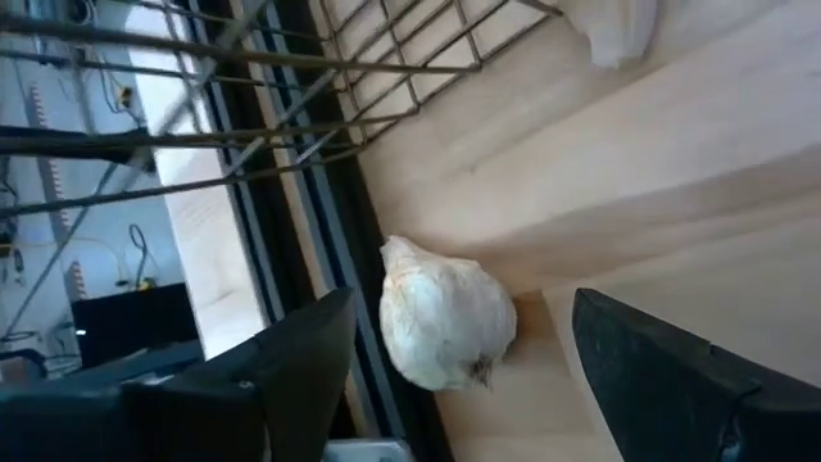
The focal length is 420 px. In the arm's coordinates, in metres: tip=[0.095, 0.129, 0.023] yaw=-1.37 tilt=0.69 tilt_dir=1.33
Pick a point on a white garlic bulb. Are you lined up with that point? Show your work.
White garlic bulb: at (445, 307)
Where the gripper would land if lowered straight down: (473, 299)
Gap right in the image: about -0.004 m
Gap up in the image: about -0.001 m
Image right, in the arm's axes = (cos(yaw), sin(yaw)) = (cos(-1.37), sin(-1.37)) = (0.199, -0.980)
Image up, in the arm's axes = (-sin(yaw), cos(yaw)) = (0.980, 0.199)
Move = gap right * image right + gap up * image up = -0.004 * (0.199, -0.980) + (-0.001) * (0.980, 0.199) = (-0.002, 0.004) m
Target = tip + move = (0.095, 0.129) + (-0.002, 0.004) = (0.093, 0.133) m
Distance to move = sqrt((-0.002)^2 + 0.004^2) = 0.004 m
Lined up (within 0.02 m)? 0.004 < 0.02, so yes
